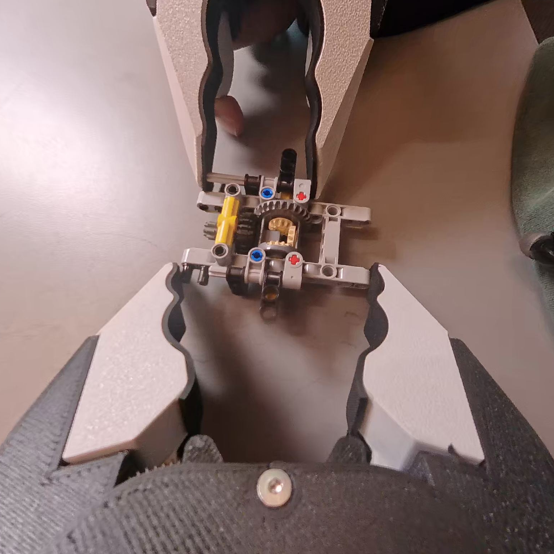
Input: Roughly how far is the yellow connector at (227, 219) from point (262, 402) in the actual scene? Use a full sentence.
Output: The 3D distance between the yellow connector at (227, 219) and point (262, 402) comes to 8.6 centimetres.
Input: Depth to the lego assembly at (277, 234), please. Use a full sentence.
Output: The distance between the lens and the lego assembly at (277, 234) is 14.1 centimetres.
Input: the depth at the yellow connector at (227, 219)? Use a full sentence.
Output: From the viewpoint of this photo, the yellow connector at (227, 219) is 13.1 centimetres away.
Input: What is the depth value of point (418, 145)? Use a full sentence.
Output: Looking through the camera, point (418, 145) is about 17.7 centimetres away.
Input: What's the camera's distance to point (508, 302)? Use a full sentence.
Output: Measured from the camera, point (508, 302) is 14.8 centimetres away.
Input: Compute the depth of point (332, 7) in camera coordinates. Use a full sentence.
Output: The depth of point (332, 7) is 11.5 centimetres.
Input: Can you tell me whether point (69, 33) or point (141, 282) is closer to the camera? Use a full sentence.
Output: In this photo, of point (69, 33) and point (141, 282), the one closer to the camera is point (141, 282).
Input: How much distance separates the camera from point (262, 402)? Use a full sentence.
Output: Point (262, 402) sits 13.2 centimetres from the camera.
